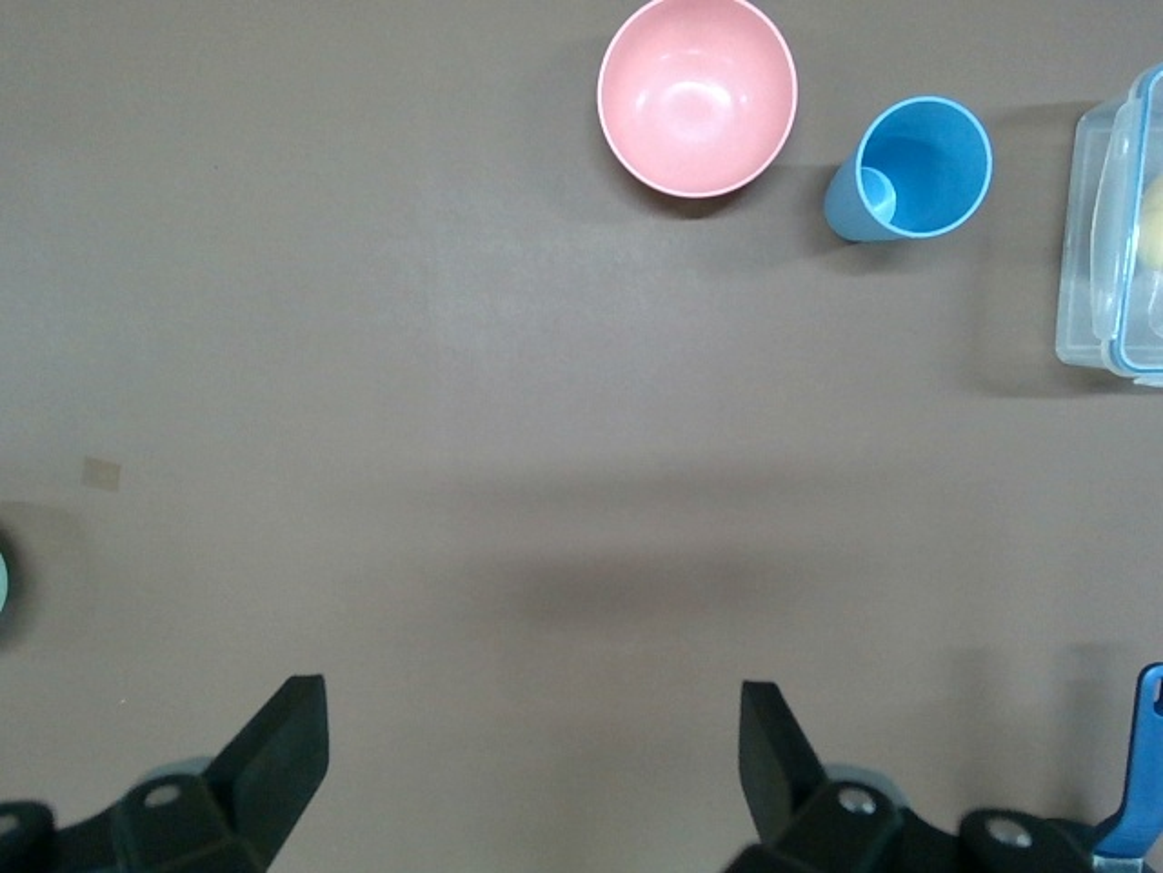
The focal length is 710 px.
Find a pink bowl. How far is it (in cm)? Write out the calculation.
Pixel: (696, 80)
Opposite edges: (598, 99), (796, 99)
Size in pixels = 796 - 598 = 198 px
Real size ≈ 13.5 cm
Distance = focal length · real size / size in pixels = 710 · 13.5 / 198 = 48.4 cm
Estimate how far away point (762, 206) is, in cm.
53.5
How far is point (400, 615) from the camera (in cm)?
57.5
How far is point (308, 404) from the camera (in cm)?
55.6
